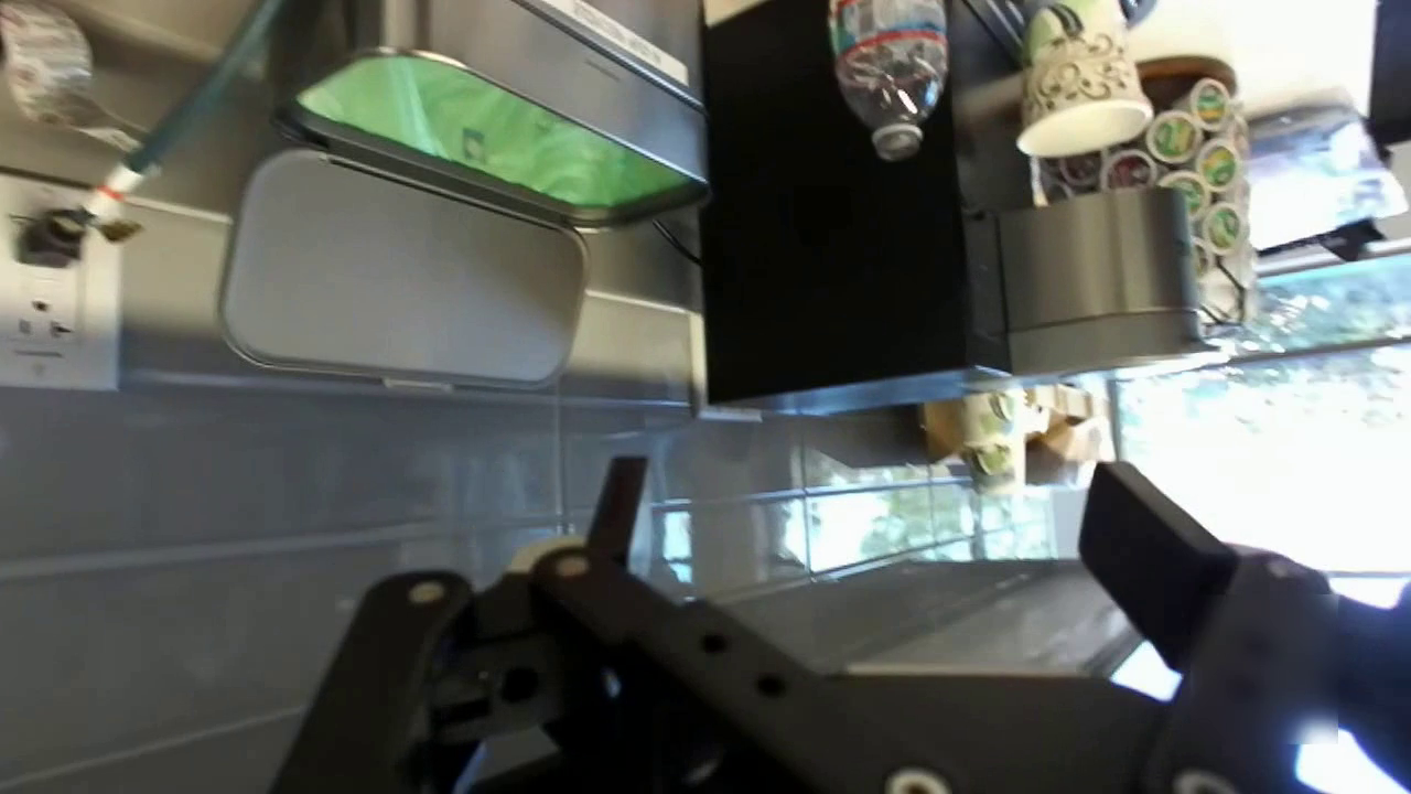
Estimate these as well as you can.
The spot occupied by the power outlet near (61, 329) is where the lid near (404, 285) needs to end up; what move in the camera's left/right, up/down and forward/back directions gets it there? Measure in cm. Count right and down and forward as positive. -17.4, 2.8, -2.8
Is the lid near (404, 285) narrow enough to be grasped by fingers that can open only to 5 centimetres? no
